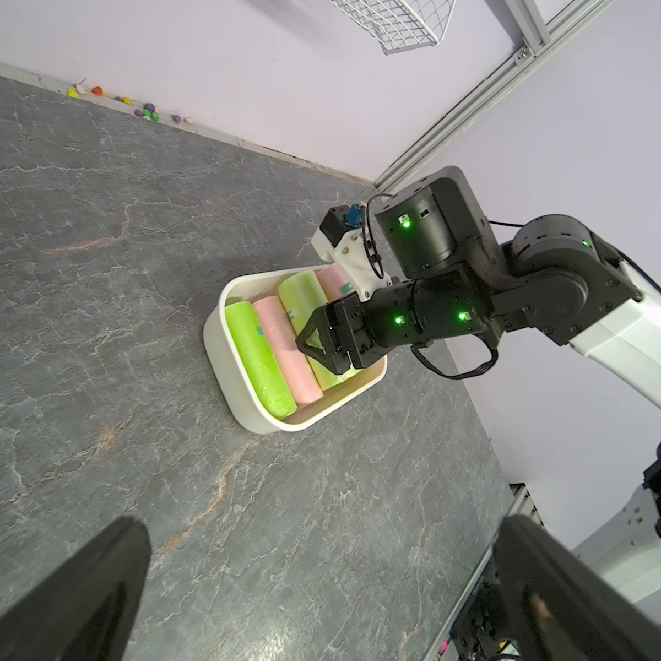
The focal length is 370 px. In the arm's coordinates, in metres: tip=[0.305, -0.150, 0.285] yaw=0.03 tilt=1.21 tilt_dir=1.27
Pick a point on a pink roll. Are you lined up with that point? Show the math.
Pink roll: at (301, 382)
Going straight down, the gripper lands at: (68, 582)
Gap right in the image ~ 0.161 m
Gap up in the image ~ 0.179 m
Image right, in the arm's axes = (cos(yaw), sin(yaw)) = (cos(0.03), sin(0.03)) = (1.000, 0.030)
Image up, in the arm's axes = (-sin(yaw), cos(yaw)) = (-0.030, 1.000)
Move = gap right * image right + gap up * image up = 0.161 * (1.000, 0.030) + 0.179 * (-0.030, 1.000) = (0.156, 0.184) m
Target = tip + move = (0.305, -0.150) + (0.156, 0.184) = (0.461, 0.034) m
Length of the move = sqrt(0.156**2 + 0.184**2) = 0.241 m
Lined up (within 0.02 m)? 0.241 >= 0.02, so no
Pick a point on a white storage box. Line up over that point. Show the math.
White storage box: at (246, 287)
Going straight down, the gripper lands at: (68, 582)
Gap right in the image ~ 0.076 m
Gap up in the image ~ 0.255 m
Image right, in the arm's axes = (cos(yaw), sin(yaw)) = (cos(0.03), sin(0.03)) = (1.000, 0.030)
Image up, in the arm's axes = (-sin(yaw), cos(yaw)) = (-0.030, 1.000)
Move = gap right * image right + gap up * image up = 0.076 * (1.000, 0.030) + 0.255 * (-0.030, 1.000) = (0.068, 0.257) m
Target = tip + move = (0.305, -0.150) + (0.068, 0.257) = (0.373, 0.107) m
Length of the move = sqrt(0.068**2 + 0.257**2) = 0.266 m
Lined up to begin with (within 0.02 m)? 0.266 >= 0.02, so no
